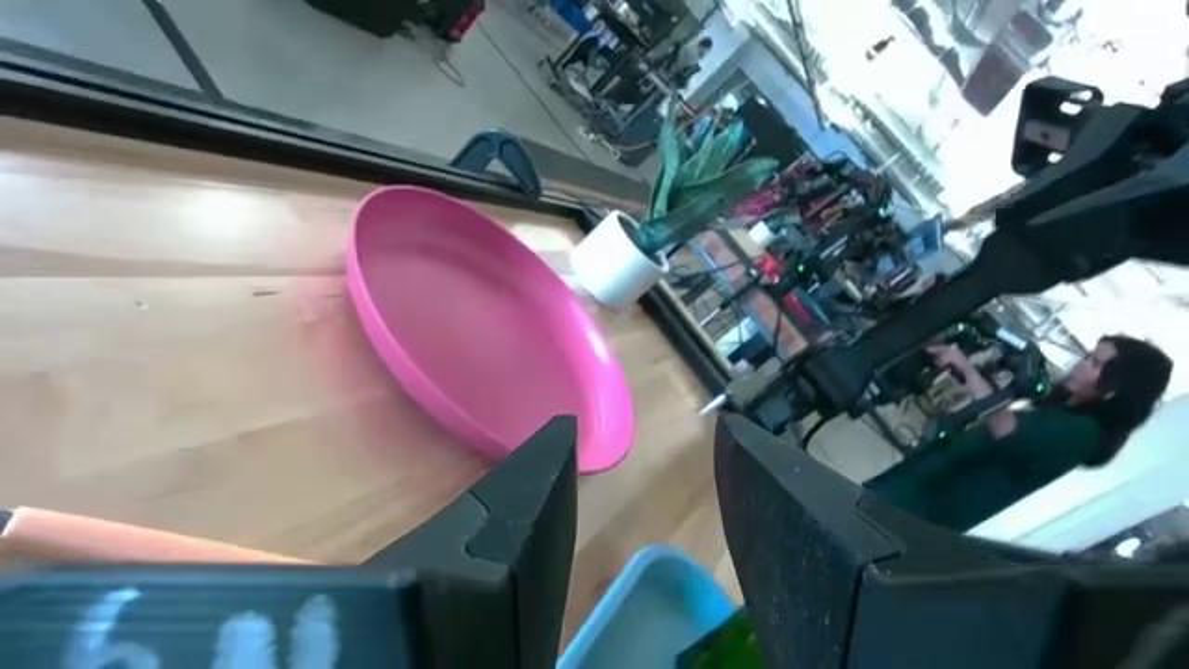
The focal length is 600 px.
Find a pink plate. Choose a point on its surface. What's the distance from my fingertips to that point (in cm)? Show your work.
Where the fingertips would meet: at (654, 445), depth ≈ 11.0 cm
Pink plate: at (485, 335), depth ≈ 44.8 cm
Ahead = object depth - fingertip depth = 44.8 - 11.0 = 33.8 cm
Right of the fingertips ≈ -9.4 cm
Down from the fingertips ≈ -2.2 cm
Straight-line distance = sqrt(ahead^2 + right^2 + down^2) = sqrt(33.8^2 + (-9.4)^2 + (-2.2)^2) = 35.2 cm
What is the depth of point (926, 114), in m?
4.137
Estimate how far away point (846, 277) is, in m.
2.471
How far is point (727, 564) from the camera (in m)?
0.506
